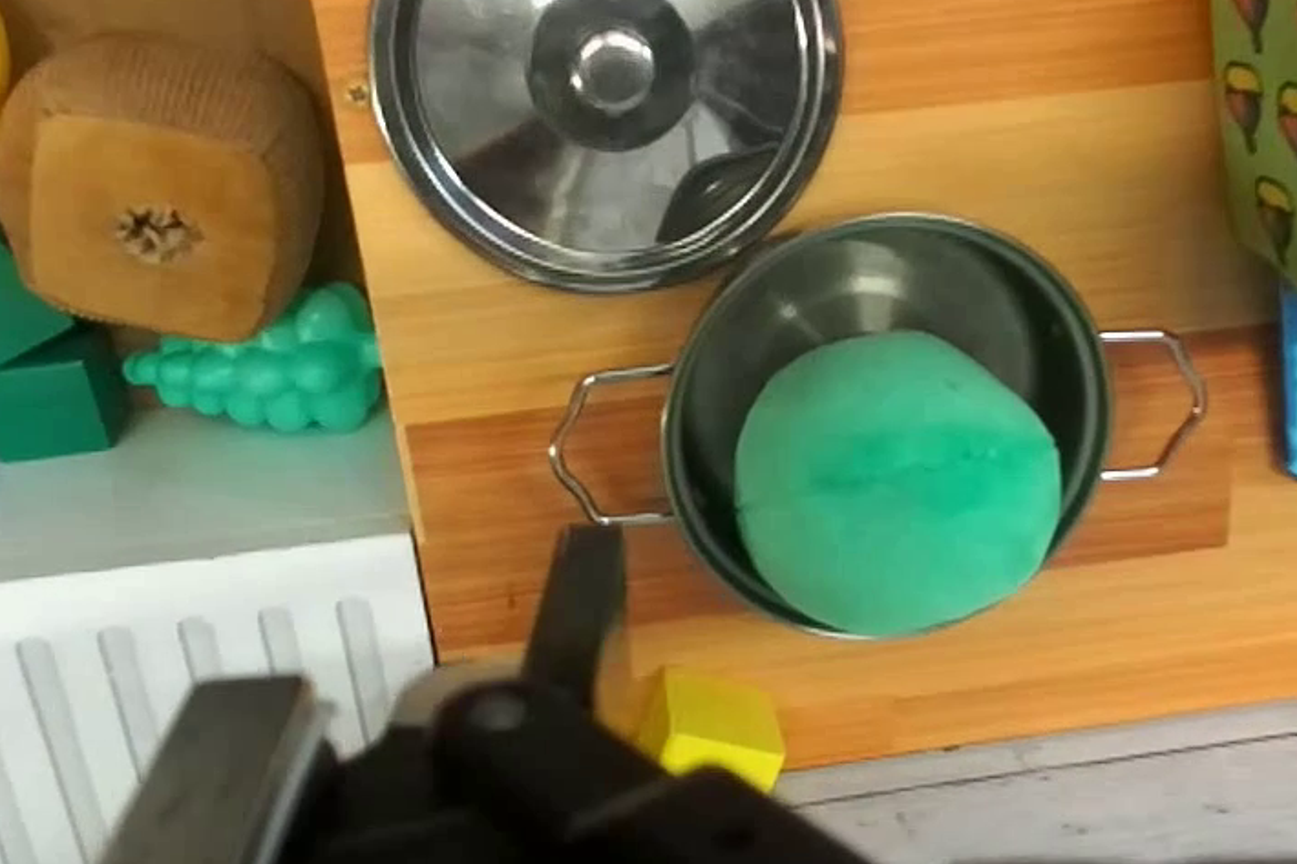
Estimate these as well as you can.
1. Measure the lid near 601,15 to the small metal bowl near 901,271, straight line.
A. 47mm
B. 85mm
B
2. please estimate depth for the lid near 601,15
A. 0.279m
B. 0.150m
A
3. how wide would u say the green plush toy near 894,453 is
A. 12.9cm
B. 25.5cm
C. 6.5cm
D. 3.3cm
C
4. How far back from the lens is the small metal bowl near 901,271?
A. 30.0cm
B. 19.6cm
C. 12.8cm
A
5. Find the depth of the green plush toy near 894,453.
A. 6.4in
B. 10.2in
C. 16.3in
B
